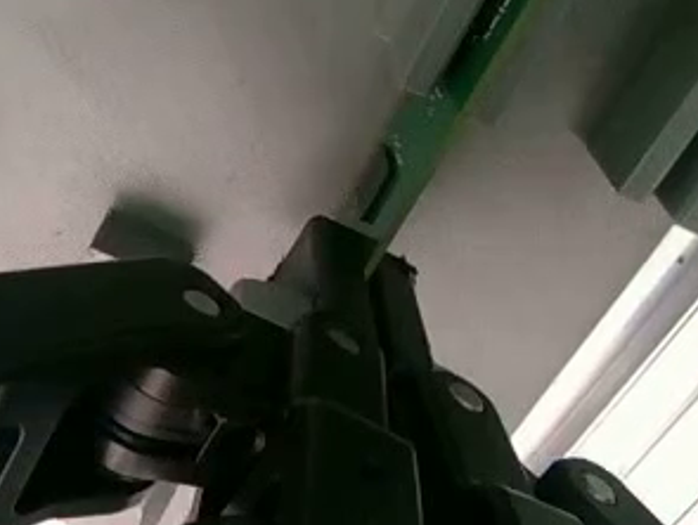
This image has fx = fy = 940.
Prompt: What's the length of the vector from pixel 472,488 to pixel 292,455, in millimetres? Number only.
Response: 25

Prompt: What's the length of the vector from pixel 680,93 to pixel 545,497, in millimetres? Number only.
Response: 61

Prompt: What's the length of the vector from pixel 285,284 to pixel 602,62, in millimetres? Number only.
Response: 61

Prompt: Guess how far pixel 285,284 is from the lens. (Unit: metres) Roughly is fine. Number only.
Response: 0.15

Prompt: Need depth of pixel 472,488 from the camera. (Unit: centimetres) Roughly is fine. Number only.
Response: 10

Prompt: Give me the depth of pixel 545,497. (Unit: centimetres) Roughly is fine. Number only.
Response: 12

